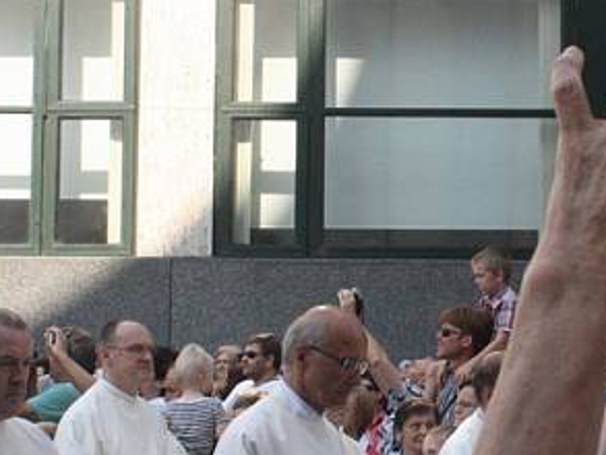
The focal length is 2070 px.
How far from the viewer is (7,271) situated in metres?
17.1

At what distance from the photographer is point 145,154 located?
56.4 ft

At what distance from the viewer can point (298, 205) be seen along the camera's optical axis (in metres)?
17.3

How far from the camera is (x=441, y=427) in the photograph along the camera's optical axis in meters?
11.6

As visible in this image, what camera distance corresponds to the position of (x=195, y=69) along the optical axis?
1725 cm

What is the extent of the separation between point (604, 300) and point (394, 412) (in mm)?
10859

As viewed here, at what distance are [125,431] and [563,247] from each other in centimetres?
1102

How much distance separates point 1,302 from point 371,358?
444 centimetres

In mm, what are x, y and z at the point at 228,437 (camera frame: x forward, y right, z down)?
(9510, -338, 959)

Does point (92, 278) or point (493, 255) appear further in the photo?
point (92, 278)

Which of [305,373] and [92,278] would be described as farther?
[92,278]

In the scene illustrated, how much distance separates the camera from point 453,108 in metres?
17.4

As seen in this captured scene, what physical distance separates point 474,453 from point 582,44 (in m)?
15.7

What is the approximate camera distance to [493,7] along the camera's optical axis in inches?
688

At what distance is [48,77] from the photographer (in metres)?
17.5

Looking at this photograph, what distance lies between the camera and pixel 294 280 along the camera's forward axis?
55.6 ft

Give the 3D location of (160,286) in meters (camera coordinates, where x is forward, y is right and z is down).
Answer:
(16.95, -1.15, 0.48)

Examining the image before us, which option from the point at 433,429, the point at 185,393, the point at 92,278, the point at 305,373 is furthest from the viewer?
the point at 92,278

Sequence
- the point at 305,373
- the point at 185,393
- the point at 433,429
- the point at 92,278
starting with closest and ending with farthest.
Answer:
the point at 305,373 < the point at 433,429 < the point at 185,393 < the point at 92,278

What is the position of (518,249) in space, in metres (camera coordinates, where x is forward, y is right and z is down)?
(17.27, 1.80, 0.18)

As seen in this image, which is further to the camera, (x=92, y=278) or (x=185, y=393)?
(x=92, y=278)

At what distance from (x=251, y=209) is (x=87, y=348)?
2.37m

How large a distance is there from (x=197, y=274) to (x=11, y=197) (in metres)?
1.78
